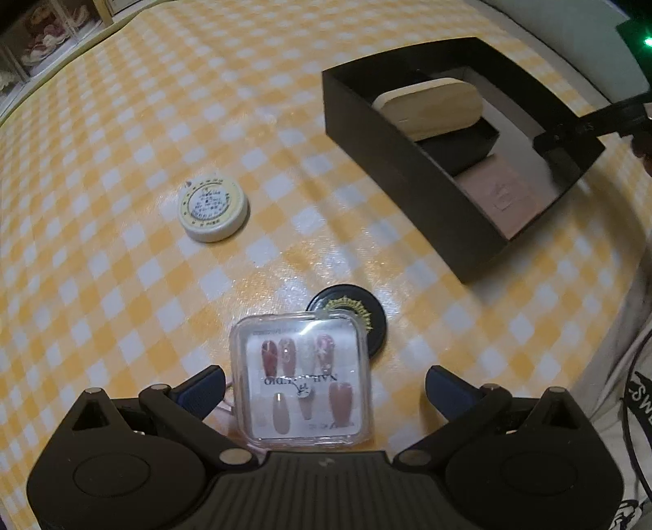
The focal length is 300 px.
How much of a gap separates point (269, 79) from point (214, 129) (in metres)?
0.085

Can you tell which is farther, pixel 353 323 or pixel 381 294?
pixel 381 294

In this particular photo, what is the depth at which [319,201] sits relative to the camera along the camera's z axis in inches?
8.51

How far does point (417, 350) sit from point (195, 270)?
0.159m

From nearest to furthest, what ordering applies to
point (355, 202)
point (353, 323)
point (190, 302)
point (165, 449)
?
point (165, 449)
point (353, 323)
point (190, 302)
point (355, 202)

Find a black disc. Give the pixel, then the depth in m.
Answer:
(377, 324), 0.173 m

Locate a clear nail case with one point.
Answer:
[301,379]

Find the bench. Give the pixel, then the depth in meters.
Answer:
(122,122), 0.230 meters

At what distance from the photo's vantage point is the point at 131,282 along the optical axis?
19.5cm

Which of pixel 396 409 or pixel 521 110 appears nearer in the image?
pixel 396 409

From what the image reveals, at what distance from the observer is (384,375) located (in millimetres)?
181

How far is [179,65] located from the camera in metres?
0.251

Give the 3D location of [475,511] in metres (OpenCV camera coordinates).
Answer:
(0.028, 0.039, 0.041)

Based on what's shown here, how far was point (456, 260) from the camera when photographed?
0.189 m

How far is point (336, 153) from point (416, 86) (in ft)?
0.285

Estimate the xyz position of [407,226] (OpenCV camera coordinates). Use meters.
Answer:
(0.060, -0.053, 0.211)

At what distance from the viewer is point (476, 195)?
0.200m

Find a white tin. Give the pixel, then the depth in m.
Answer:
[213, 210], 0.197 m

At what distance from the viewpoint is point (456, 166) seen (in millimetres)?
196

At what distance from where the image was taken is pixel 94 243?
0.201 meters

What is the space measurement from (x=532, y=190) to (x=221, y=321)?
0.267 meters
